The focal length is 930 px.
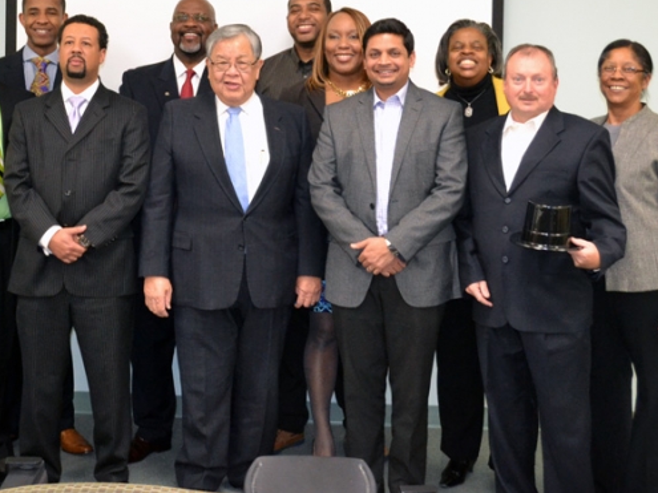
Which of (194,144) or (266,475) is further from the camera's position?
(194,144)

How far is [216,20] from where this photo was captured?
14.3 feet

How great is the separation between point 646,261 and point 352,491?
61.9 inches

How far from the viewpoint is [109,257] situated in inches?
132

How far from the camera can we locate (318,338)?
3662 millimetres

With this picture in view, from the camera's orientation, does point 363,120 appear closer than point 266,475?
No

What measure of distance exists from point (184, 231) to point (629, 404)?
1.74 metres

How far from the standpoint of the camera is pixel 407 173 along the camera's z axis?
10.5ft

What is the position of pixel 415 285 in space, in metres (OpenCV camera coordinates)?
(0.29, 0.13, 3.21)

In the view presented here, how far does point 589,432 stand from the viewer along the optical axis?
123 inches

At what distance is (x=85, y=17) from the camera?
3437 millimetres

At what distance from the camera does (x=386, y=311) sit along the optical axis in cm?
327

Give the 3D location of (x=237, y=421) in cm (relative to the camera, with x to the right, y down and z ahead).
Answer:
(-35, 67, 353)

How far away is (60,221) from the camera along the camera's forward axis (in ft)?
10.8

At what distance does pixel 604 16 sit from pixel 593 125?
5.68 ft

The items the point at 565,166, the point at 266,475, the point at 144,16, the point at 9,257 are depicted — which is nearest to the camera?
the point at 266,475

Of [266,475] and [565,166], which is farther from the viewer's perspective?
[565,166]

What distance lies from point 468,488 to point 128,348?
1.48 meters

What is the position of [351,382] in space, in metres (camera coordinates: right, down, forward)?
(0.08, 0.48, 3.33)

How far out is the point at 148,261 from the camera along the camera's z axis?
10.9 feet

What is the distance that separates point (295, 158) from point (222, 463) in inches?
46.1

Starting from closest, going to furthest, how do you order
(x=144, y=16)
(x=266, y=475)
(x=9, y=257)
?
(x=266, y=475) → (x=9, y=257) → (x=144, y=16)

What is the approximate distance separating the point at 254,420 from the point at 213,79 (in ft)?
4.19
